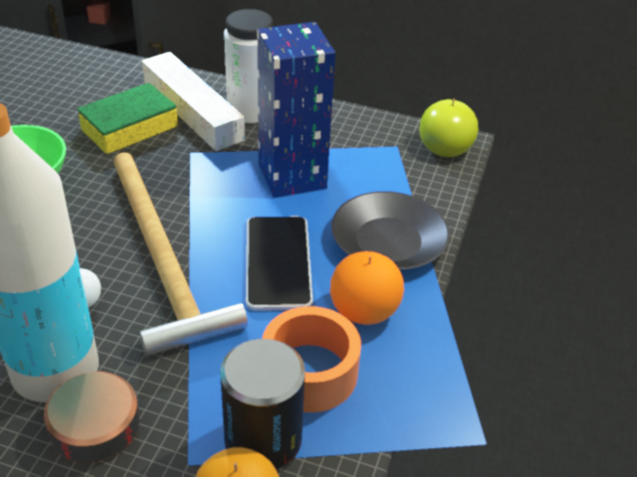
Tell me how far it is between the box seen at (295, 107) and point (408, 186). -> Approx. 20.4 centimeters
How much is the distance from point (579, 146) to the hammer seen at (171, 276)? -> Approx. 187.5 centimeters
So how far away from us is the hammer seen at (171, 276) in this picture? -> Approx. 92.6 centimeters
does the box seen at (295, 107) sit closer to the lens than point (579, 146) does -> Yes
